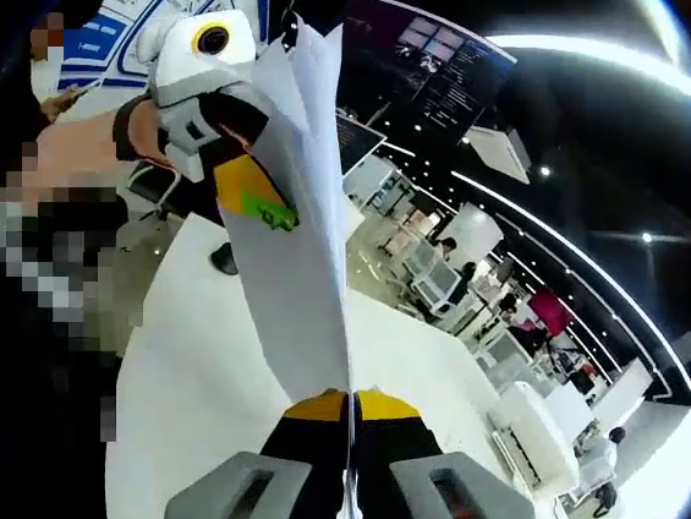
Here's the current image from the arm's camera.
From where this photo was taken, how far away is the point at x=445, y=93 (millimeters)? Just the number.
564
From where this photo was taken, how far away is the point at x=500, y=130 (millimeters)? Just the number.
2296
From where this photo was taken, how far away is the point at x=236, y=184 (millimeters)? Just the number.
122
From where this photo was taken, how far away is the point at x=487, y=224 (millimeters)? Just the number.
5254
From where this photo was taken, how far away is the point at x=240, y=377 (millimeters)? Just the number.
270
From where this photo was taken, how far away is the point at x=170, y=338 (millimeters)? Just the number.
240
